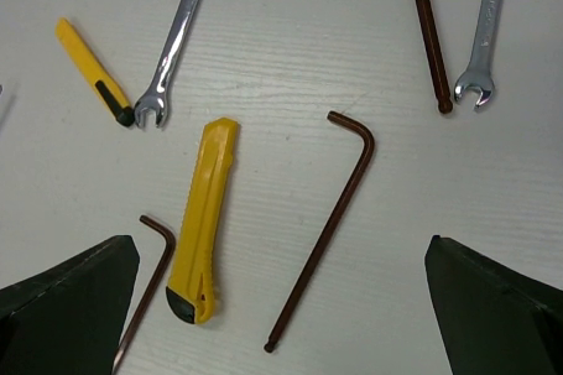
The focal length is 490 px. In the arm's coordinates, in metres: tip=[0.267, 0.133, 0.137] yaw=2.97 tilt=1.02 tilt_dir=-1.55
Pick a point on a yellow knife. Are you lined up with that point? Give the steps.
Yellow knife: pixel (202, 219)
Spot straight below the gripper: (352, 246)
Offset right in the picture ≈ -0.089 m
Offset up in the picture ≈ 0.016 m
Picture right, in the arm's axes = (cos(yaw), sin(yaw)) = (cos(2.97), sin(2.97)) = (-0.985, 0.171)
Picture up, in the arm's axes = (-sin(yaw), cos(yaw)) = (-0.171, -0.985)
Move = offset right * picture right + offset up * picture up = -0.089 * (-0.985, 0.171) + 0.016 * (-0.171, -0.985) = (0.085, -0.031) m
Target = tip + move = (0.267, 0.133) + (0.085, -0.031) = (0.352, 0.102) m
Distance to move = sqrt(0.085^2 + (-0.031)^2) = 0.090 m
Lined up (within 0.02 m)? 0.090 >= 0.02, so no
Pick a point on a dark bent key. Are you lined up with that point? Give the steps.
Dark bent key: pixel (328, 227)
Spot straight below the gripper: (352, 246)
Offset right in the picture ≈ -0.013 m
Offset up in the picture ≈ 0.011 m
Picture right, in the arm's axes = (cos(yaw), sin(yaw)) = (cos(2.97), sin(2.97)) = (-0.985, 0.171)
Picture up, in the arm's axes = (-sin(yaw), cos(yaw)) = (-0.171, -0.985)
Move = offset right * picture right + offset up * picture up = -0.013 * (-0.985, 0.171) + 0.011 * (-0.171, -0.985) = (0.011, -0.013) m
Target = tip + move = (0.267, 0.133) + (0.011, -0.013) = (0.278, 0.120) m
Distance to move = sqrt(0.011^2 + (-0.013)^2) = 0.017 m
Lined up (within 0.02 m)? 0.017 < 0.02, so yes
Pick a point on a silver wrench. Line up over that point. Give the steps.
Silver wrench: pixel (181, 22)
Spot straight below the gripper: (352, 246)
Offset right in the picture ≈ -0.111 m
Offset up in the picture ≈ 0.149 m
Picture right, in the arm's axes = (cos(yaw), sin(yaw)) = (cos(2.97), sin(2.97)) = (-0.985, 0.171)
Picture up, in the arm's axes = (-sin(yaw), cos(yaw)) = (-0.171, -0.985)
Move = offset right * picture right + offset up * picture up = -0.111 * (-0.985, 0.171) + 0.149 * (-0.171, -0.985) = (0.084, -0.166) m
Target = tip + move = (0.267, 0.133) + (0.084, -0.166) = (0.351, -0.033) m
Distance to move = sqrt(0.084^2 + (-0.166)^2) = 0.186 m
Lined up already (within 0.02 m)? 0.186 >= 0.02, so no
